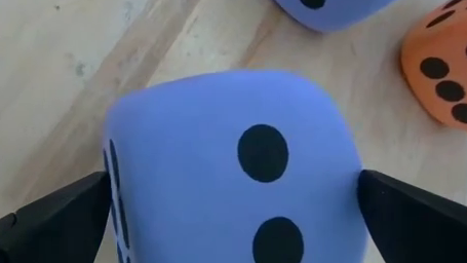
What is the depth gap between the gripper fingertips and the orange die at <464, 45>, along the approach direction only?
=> 9.9cm
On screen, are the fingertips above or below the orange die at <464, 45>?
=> below
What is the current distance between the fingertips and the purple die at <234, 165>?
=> 1.2cm
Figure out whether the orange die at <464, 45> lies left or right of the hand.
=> right
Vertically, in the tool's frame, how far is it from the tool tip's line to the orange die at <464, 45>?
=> 3.4cm up
